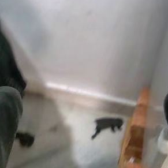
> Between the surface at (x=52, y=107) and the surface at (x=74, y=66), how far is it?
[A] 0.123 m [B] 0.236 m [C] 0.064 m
B
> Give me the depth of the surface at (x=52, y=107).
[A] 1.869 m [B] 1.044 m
B
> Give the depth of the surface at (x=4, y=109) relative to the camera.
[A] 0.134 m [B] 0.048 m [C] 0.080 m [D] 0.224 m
C
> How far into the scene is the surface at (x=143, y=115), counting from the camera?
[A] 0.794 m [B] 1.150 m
A
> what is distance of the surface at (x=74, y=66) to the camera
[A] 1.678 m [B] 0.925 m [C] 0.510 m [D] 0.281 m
B
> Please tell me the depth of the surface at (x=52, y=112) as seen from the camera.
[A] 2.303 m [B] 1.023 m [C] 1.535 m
B
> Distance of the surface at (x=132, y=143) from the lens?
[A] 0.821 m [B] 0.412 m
A
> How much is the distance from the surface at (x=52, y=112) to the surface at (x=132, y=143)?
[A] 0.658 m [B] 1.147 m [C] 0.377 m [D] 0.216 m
C
